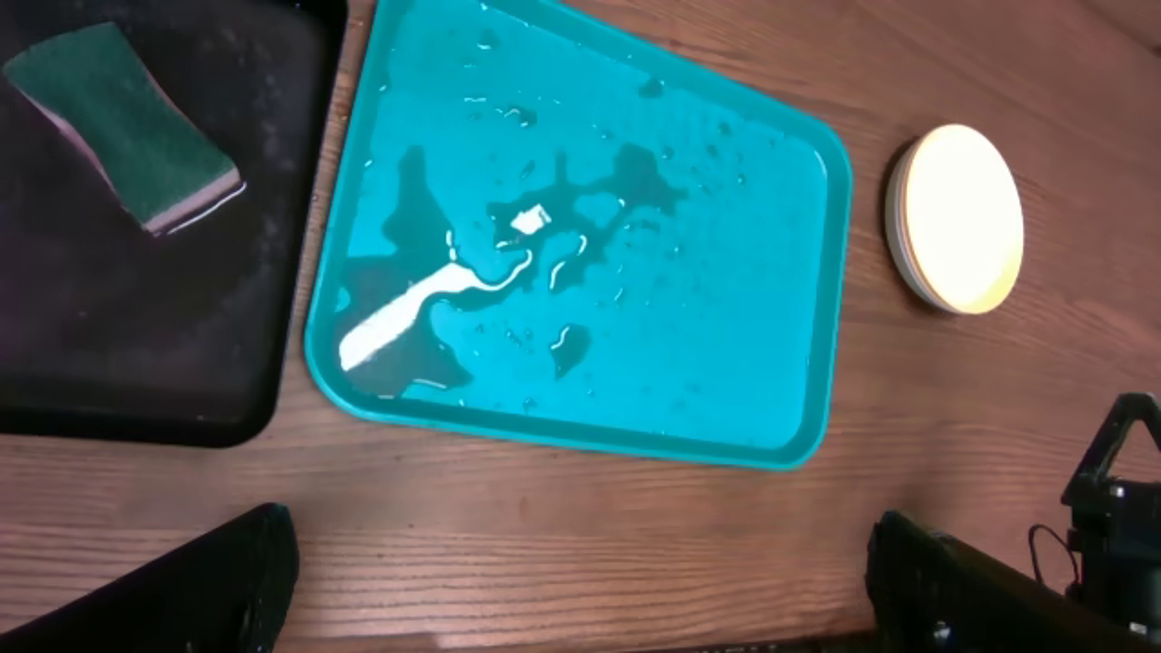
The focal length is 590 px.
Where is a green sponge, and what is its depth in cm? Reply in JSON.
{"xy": [82, 75], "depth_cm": 28.5}
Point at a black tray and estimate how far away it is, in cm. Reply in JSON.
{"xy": [147, 318], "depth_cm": 31.5}
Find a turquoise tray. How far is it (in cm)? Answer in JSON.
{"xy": [577, 291], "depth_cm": 42.3}
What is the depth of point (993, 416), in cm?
62.1
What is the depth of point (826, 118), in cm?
53.7
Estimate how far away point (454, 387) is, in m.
0.385
